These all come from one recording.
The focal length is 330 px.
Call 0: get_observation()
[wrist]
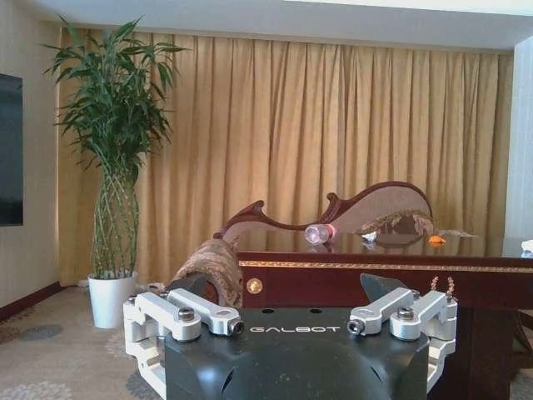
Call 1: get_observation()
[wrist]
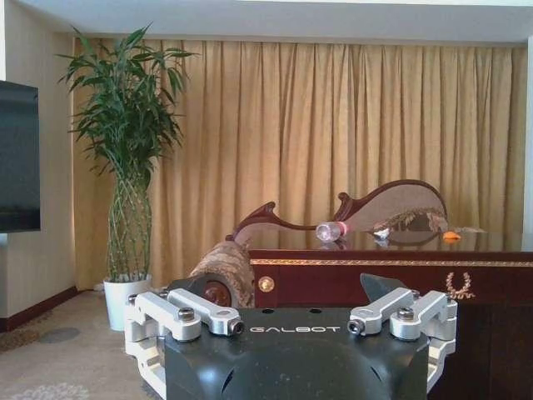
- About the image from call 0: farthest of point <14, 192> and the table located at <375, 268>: point <14, 192>
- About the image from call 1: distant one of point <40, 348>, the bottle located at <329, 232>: point <40, 348>
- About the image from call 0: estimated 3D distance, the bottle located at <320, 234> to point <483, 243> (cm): 64
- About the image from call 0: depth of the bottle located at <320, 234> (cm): 102
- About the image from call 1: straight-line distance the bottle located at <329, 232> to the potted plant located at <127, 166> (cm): 180
